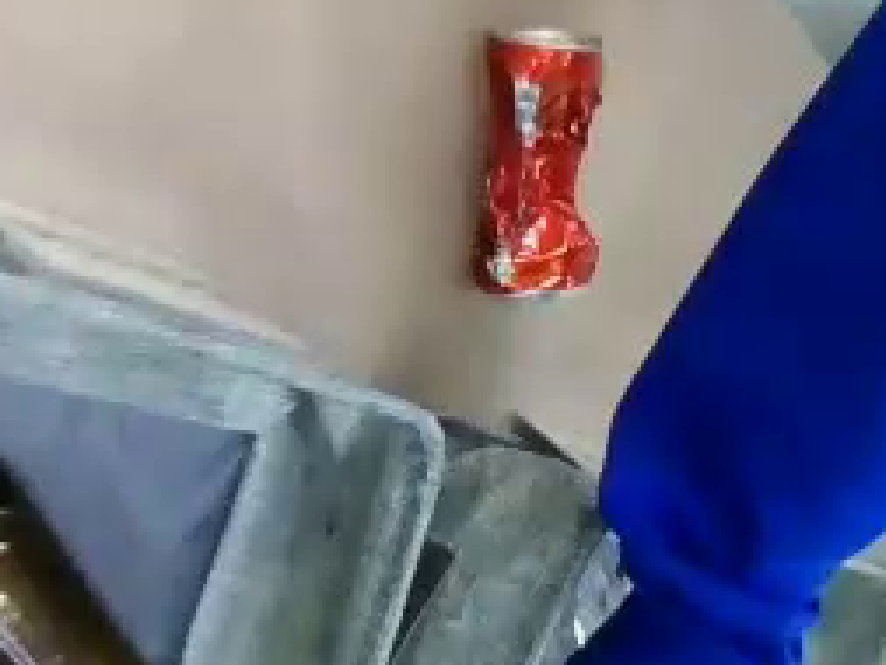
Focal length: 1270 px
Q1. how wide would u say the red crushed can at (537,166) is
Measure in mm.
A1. 47

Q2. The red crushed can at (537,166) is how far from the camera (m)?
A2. 0.559

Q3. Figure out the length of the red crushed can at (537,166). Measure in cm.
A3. 12.1

